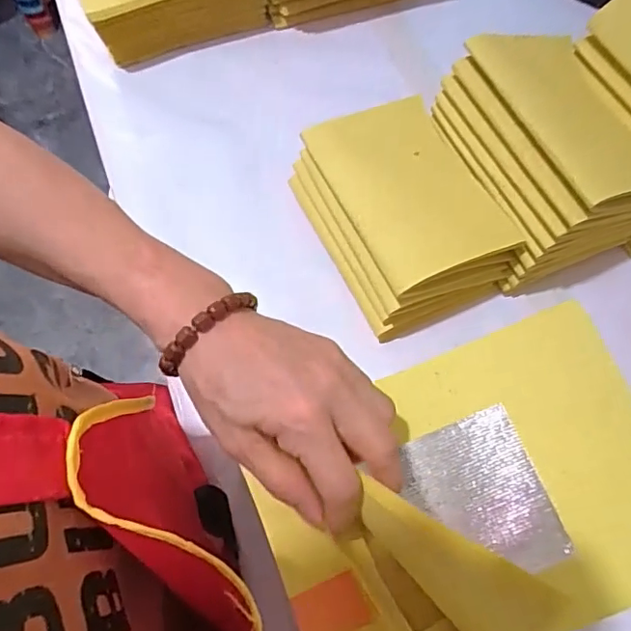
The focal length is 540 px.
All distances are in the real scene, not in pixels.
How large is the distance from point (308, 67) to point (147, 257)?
36.0 cm

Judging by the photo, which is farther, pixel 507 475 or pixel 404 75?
pixel 404 75

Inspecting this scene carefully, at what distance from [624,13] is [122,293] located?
0.459m

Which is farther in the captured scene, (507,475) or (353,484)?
(507,475)

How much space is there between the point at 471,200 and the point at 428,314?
9.3 cm

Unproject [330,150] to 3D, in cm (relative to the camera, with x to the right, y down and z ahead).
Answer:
(1.2, -13.2, 43.4)

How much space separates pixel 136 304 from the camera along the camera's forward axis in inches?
10.25

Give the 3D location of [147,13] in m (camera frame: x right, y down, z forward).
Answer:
(-0.157, -0.281, 0.506)

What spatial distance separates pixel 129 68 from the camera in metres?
0.554

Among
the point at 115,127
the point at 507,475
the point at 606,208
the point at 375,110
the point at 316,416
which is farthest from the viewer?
the point at 115,127

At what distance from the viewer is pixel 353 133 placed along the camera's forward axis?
1.431 ft

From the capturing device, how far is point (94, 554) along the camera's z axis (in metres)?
0.175

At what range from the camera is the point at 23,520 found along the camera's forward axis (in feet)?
0.498

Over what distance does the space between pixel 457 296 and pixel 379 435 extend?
0.209 metres

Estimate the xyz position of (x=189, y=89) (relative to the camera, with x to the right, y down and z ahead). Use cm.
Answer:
(-12.4, -22.2, 53.4)

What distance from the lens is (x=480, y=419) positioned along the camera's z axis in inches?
12.55

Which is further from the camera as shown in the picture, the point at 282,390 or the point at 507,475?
the point at 507,475

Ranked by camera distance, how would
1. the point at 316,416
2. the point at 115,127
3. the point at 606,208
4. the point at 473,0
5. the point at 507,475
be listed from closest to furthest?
1. the point at 316,416
2. the point at 507,475
3. the point at 606,208
4. the point at 115,127
5. the point at 473,0

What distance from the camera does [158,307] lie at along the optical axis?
258mm

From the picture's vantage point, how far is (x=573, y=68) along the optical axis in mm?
453

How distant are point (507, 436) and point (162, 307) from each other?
0.206 metres

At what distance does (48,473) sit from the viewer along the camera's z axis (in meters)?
0.165
